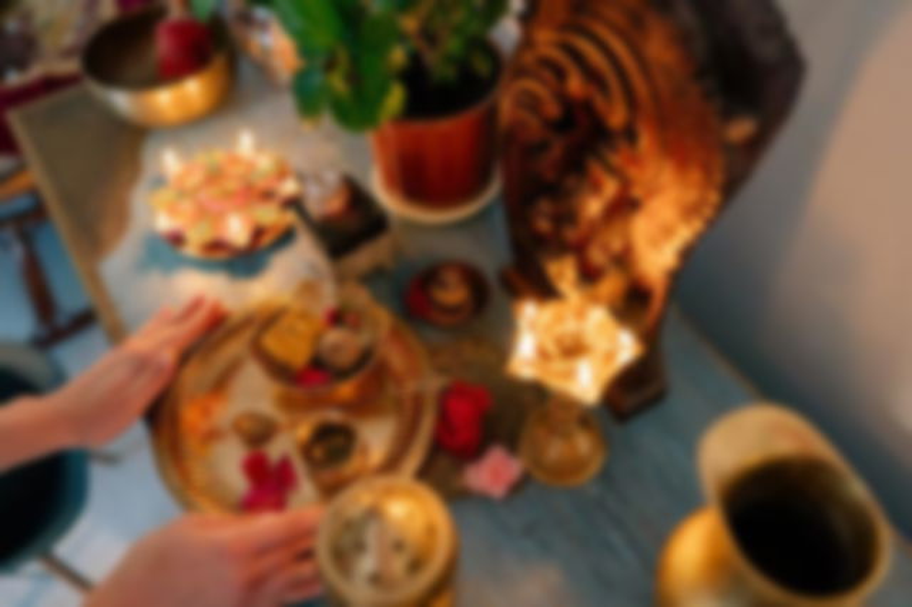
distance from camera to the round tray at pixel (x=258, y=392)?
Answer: approximately 4.2 ft
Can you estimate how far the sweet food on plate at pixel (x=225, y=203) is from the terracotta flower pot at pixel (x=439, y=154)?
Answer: approximately 0.9 ft
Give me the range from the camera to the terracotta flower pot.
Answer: approximately 4.4 ft
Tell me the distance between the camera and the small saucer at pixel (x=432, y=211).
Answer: approximately 4.6 ft
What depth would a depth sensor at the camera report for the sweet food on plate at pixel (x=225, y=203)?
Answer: approximately 4.6 ft
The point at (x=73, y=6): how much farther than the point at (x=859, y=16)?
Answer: approximately 2.9 ft
